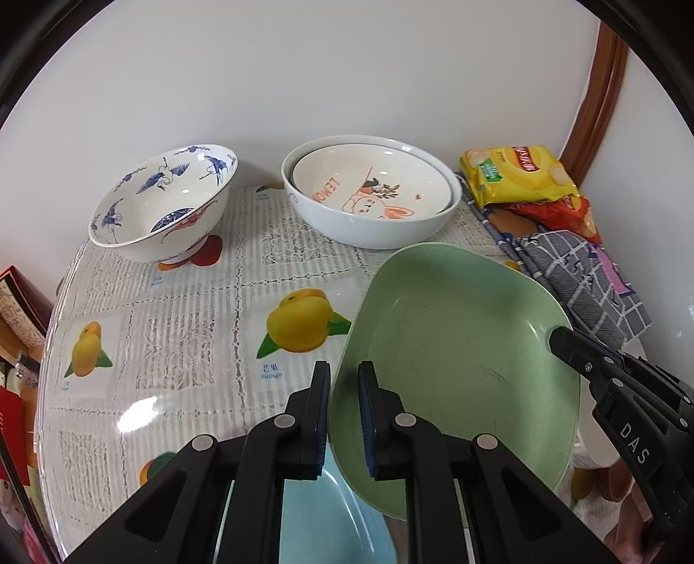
Camera distance of the point at (463, 307) in cm? Just the number. -> 15.7
Work out how far the point at (548, 444) is from the camera's viewpoint. (in cm) Just the number. -> 10.3
Taking depth into account, what's the distance between the point at (454, 179) and the point at (486, 414) in cm? Just the number. -> 25.1
What depth does the camera see the point at (493, 301) at in cm? Just the number. -> 15.5
How much farther off is the point at (171, 231) than the point at (387, 295) in cm? Just the number. -> 4.1
in the picture how much farther away the point at (454, 179) is than the point at (486, 414)
(in cm) Just the number. -> 13.5
